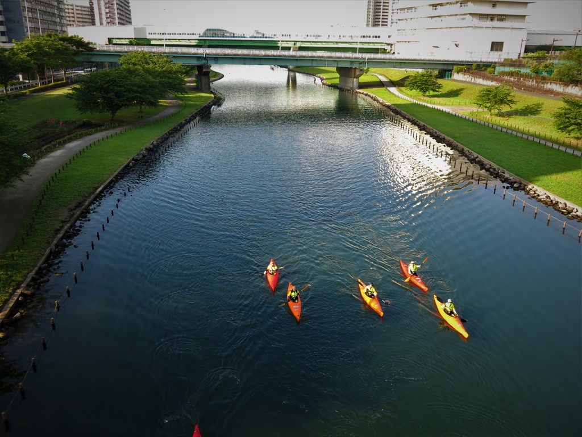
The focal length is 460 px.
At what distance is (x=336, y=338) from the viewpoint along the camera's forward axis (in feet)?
87.7

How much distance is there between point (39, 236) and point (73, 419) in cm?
2001

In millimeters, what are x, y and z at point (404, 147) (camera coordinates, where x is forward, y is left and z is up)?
(71875, -17837, 11131)

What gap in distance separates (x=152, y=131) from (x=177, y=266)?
48.1m

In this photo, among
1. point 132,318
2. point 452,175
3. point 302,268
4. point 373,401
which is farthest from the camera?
point 452,175

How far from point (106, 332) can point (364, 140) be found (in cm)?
5825

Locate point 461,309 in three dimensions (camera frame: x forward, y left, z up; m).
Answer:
(29.52, -11.03, -5.86)

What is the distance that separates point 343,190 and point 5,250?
3230 centimetres

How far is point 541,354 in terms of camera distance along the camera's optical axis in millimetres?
25594

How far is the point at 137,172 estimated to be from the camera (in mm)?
57312

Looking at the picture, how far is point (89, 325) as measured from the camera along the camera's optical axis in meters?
28.0

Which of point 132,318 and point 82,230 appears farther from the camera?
point 82,230

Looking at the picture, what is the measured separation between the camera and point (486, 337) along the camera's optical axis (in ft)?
88.4

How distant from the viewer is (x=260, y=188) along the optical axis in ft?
168

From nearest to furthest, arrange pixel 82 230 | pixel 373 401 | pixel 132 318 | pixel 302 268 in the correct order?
pixel 373 401, pixel 132 318, pixel 302 268, pixel 82 230

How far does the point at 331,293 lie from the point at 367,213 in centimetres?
1520

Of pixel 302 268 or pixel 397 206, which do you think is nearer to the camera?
pixel 302 268

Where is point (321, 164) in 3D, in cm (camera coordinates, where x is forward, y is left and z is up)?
(6147, -417, 723)

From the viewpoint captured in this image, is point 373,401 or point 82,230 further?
point 82,230

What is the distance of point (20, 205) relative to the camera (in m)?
41.7

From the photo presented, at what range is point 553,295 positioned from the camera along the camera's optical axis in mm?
31281

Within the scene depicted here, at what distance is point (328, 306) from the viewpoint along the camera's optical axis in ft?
97.4

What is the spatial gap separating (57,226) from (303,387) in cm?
2710
